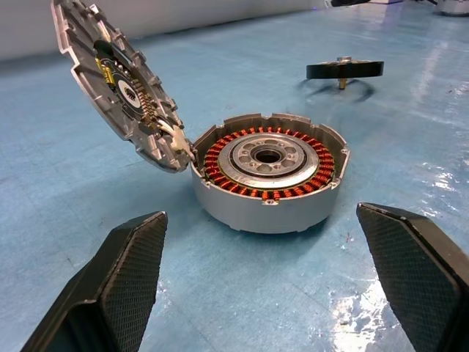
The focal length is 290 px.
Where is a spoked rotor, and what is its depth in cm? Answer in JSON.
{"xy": [345, 69], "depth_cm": 30.3}
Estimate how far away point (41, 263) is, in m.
0.15
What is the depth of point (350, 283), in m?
0.14
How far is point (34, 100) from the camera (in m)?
0.31
